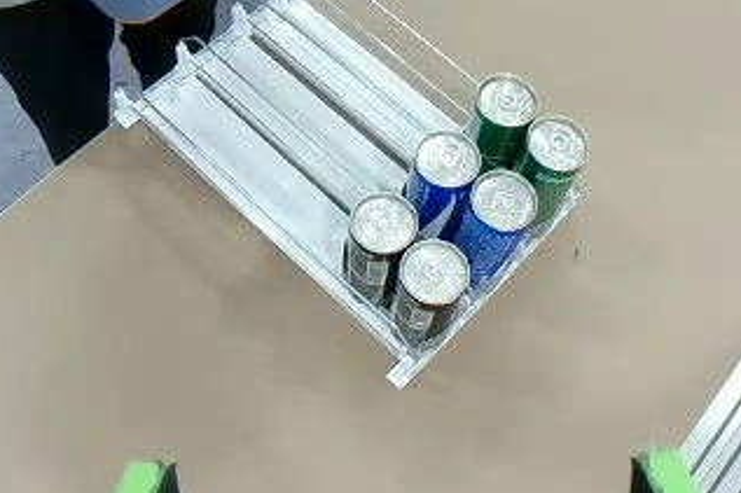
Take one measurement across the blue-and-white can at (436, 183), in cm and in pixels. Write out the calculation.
Actual size ~ 4.8 cm
Endpoints: (409, 174), (469, 194)
Size in the image = sqrt((469 - 409)**2 + (194 - 174)**2) = 63 px
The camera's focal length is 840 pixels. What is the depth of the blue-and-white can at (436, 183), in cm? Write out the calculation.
Depth = focal length * actual size / size in the image = 840 * 4.8 / 63 = 64.0 cm
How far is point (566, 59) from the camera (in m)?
0.88
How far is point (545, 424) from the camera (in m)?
0.70
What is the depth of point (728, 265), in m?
0.79
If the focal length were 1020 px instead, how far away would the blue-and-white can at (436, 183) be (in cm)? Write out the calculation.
Depth = focal length * actual size / size in the image = 1020 * 4.8 / 63 = 77.7 cm
